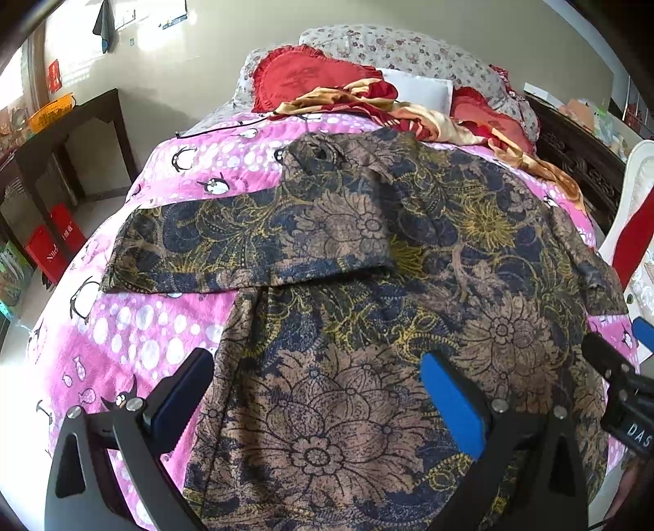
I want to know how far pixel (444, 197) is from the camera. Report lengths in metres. 0.281
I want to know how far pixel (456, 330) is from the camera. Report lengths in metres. 0.186
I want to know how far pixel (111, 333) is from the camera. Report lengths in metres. 0.166
